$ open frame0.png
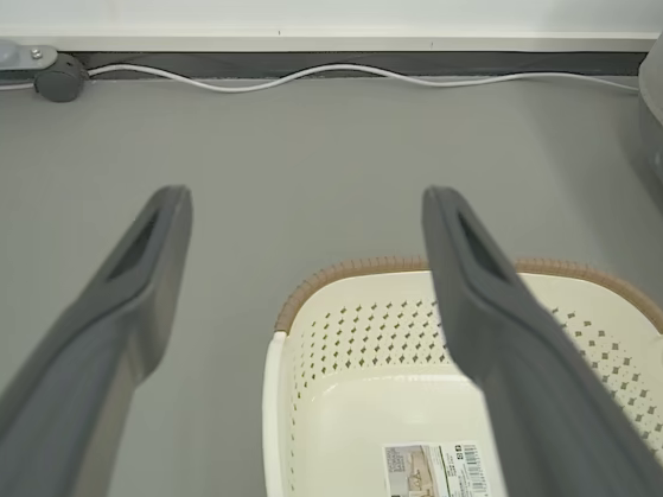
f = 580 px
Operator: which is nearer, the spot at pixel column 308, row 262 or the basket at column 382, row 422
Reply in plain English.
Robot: The spot at pixel column 308, row 262 and the basket at column 382, row 422 differ in depth, and the closer of them is the basket at column 382, row 422.
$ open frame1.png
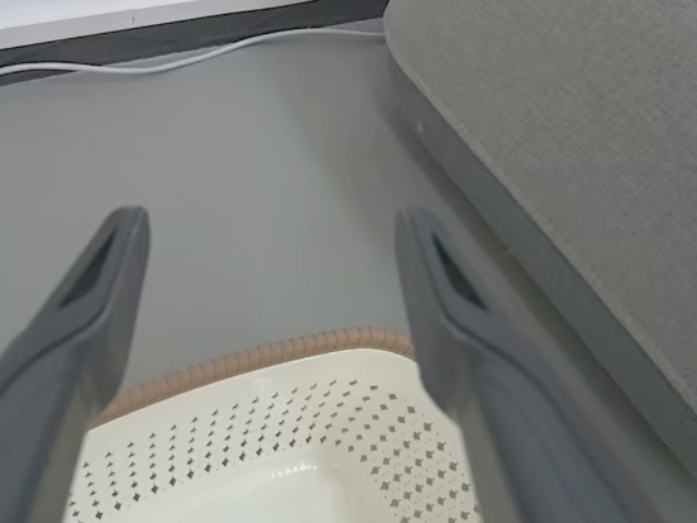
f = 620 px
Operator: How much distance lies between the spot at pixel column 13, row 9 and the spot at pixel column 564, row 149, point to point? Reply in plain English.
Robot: A string stretched from the spot at pixel column 13, row 9 to the spot at pixel column 564, row 149 would measure 45.1 cm.
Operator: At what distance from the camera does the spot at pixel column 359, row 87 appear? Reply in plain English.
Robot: From where the picture was taken, the spot at pixel column 359, row 87 is about 64.6 cm away.
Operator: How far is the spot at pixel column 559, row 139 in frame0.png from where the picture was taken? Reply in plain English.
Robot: The scene depth at the spot at pixel column 559, row 139 in frame0.png is 70.7 cm.
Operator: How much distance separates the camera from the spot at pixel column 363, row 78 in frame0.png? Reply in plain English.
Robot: The scene depth at the spot at pixel column 363, row 78 in frame0.png is 71.8 cm.
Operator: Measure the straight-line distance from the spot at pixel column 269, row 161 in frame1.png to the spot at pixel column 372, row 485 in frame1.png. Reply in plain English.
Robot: A string stretched from the spot at pixel column 269, row 161 in frame1.png to the spot at pixel column 372, row 485 in frame1.png would measure 28.5 cm.
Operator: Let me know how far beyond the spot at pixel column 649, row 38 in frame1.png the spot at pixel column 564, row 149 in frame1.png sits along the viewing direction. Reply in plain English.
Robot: Compared with the spot at pixel column 649, row 38 in frame1.png, the spot at pixel column 564, row 149 in frame1.png is farther from the lens by 6.5 cm.
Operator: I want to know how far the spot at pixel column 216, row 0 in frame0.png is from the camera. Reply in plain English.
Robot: The depth of the spot at pixel column 216, row 0 in frame0.png is 63.2 cm.
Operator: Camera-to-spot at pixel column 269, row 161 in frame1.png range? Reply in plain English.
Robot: Relative to the camera, the spot at pixel column 269, row 161 in frame1.png sits at a depth of 55.7 cm.
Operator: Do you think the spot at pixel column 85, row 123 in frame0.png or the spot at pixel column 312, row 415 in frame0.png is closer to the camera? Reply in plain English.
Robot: Of the spot at pixel column 85, row 123 in frame0.png and the spot at pixel column 312, row 415 in frame0.png, the camera is closer to the spot at pixel column 312, row 415 in frame0.png.
